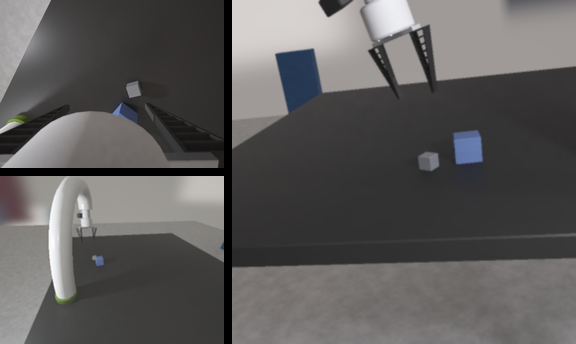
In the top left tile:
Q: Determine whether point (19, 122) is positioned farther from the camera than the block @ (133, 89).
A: Yes.
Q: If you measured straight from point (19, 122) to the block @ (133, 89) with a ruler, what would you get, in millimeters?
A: That's roughly 305mm.
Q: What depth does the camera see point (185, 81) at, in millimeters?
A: Roughly 237mm from the viewpoint.
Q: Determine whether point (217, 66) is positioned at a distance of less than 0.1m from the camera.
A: No.
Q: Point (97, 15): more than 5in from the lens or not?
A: Yes.
